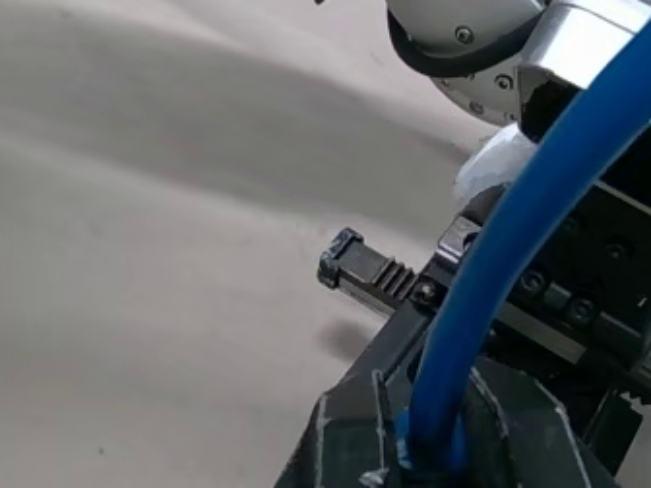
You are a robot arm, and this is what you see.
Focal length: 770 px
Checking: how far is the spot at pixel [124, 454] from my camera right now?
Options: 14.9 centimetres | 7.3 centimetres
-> 14.9 centimetres
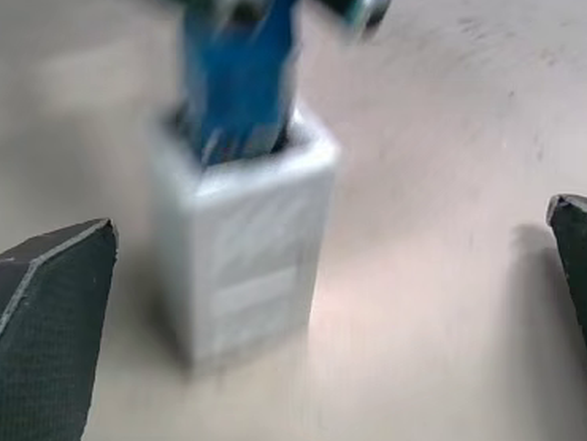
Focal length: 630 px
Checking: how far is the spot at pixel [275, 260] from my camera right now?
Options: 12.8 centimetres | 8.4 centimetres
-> 8.4 centimetres
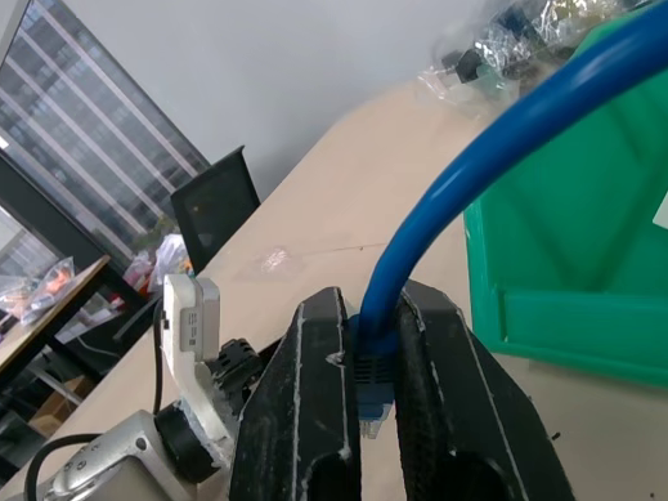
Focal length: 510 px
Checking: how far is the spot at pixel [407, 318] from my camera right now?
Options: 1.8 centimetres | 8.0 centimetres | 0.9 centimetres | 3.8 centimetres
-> 8.0 centimetres
